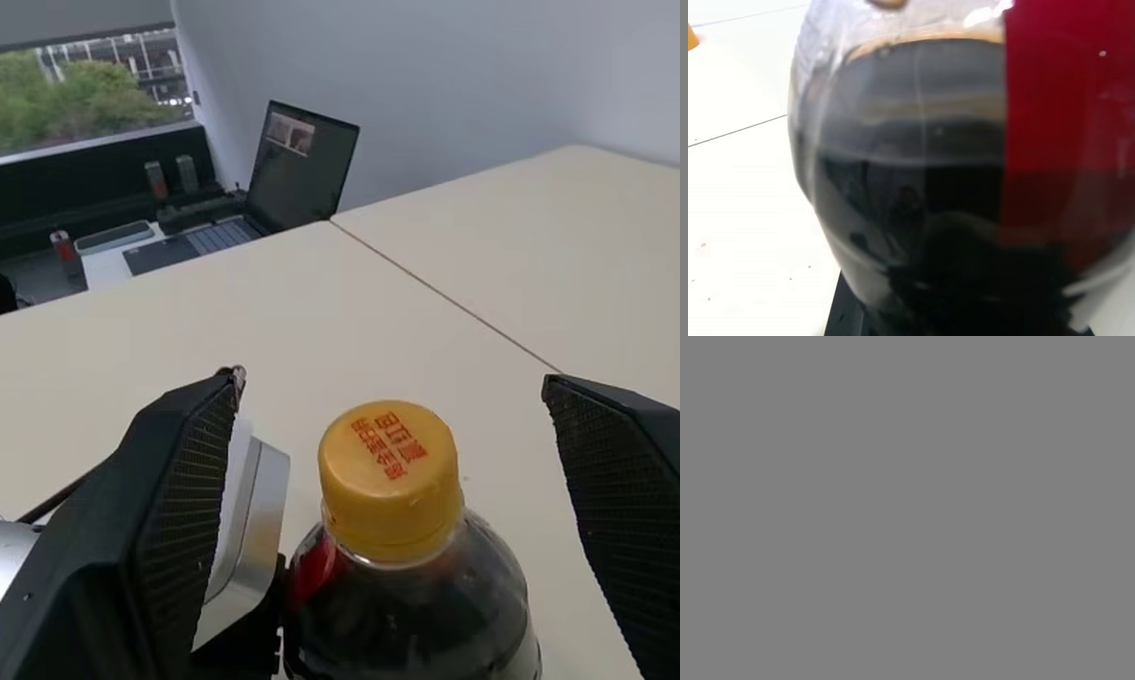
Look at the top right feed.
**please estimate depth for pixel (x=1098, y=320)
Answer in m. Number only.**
0.18

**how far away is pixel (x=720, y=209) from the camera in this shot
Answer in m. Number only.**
0.16

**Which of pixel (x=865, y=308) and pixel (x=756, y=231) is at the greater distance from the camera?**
pixel (x=756, y=231)

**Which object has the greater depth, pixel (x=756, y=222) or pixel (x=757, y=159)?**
pixel (x=757, y=159)

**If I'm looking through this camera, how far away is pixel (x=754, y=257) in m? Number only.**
0.14

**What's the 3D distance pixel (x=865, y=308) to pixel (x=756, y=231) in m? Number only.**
0.08

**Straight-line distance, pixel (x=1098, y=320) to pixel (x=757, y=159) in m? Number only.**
0.25

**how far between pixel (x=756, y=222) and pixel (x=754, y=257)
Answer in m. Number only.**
0.02

